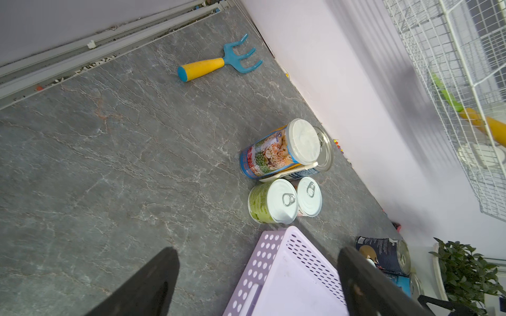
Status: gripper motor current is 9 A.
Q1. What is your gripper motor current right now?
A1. My gripper motor current is 9 A.

Q2. how much further forward from the jaw tips to the basket located at (263, 254)
A2. approx. 134 mm

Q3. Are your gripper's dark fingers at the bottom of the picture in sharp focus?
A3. No, the dark shapes at the bottom edge look blurry.

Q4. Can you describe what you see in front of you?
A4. I see a grey, marbled surface beside a white wall, with several cans grouped together and a small garden fork with a blue head and an orange handle. A pale purple perforated plastic basket sits near the bottom, and a white wire basket is at the upper right. A green plant is at the lower right edge.

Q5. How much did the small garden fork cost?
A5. I can't tell what the fork cost from this photo.

